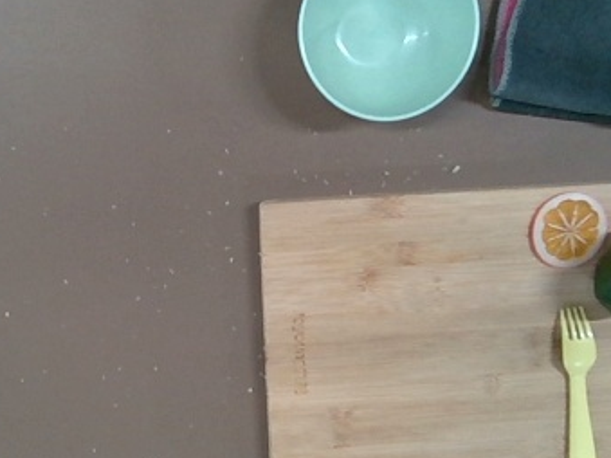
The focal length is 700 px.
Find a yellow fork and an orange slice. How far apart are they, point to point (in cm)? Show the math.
Yellow fork: at (577, 338), depth ≈ 53.3 cm
Orange slice: at (568, 228), depth ≈ 52.1 cm
Offset in the image plane ≈ 8.5 cm
Depth offset = 53.3 - 52.1 = 1.2 cm
Total distance = √(offset in the image plane² + depth offset²) = √(8.5² + 1.2²) = 8.6 cm
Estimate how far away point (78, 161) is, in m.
0.528
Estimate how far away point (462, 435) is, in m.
0.562
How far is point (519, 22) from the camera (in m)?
0.489
